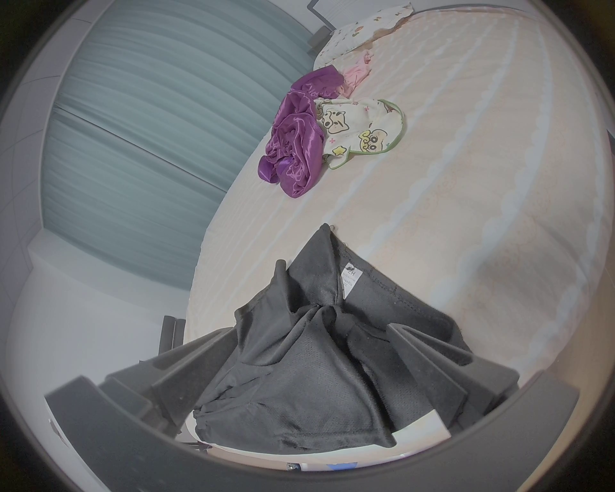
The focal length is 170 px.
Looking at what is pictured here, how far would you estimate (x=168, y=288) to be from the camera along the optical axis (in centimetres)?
185.7

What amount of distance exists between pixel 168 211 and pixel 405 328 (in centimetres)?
204.2

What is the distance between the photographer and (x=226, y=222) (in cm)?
71.4

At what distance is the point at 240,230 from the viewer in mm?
483

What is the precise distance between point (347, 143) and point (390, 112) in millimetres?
79

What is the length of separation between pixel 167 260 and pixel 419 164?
244.6 centimetres

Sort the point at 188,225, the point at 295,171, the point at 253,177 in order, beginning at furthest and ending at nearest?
the point at 188,225
the point at 253,177
the point at 295,171

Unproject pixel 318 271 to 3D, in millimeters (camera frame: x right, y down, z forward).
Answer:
(13, 28, 179)

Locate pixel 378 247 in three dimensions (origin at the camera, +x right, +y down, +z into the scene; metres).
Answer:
(0.067, 0.001, 0.148)

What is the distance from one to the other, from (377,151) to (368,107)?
8.8 centimetres

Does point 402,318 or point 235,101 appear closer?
point 402,318

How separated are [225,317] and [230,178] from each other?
1.481 metres

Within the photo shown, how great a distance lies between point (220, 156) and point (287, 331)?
164.9cm

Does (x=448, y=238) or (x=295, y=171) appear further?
(x=295, y=171)

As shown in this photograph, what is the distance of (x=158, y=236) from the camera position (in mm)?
1484

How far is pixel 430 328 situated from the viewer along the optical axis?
8.6 centimetres

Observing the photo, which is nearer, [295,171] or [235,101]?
[295,171]

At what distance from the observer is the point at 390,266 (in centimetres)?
13.2

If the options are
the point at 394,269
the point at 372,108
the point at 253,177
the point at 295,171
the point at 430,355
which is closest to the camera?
the point at 430,355

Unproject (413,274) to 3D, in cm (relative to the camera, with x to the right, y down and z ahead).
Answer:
(8.3, 2.3, 11.5)

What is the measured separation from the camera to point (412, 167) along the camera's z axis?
0.146 metres

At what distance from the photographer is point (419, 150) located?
0.144 m

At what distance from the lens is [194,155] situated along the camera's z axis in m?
1.207
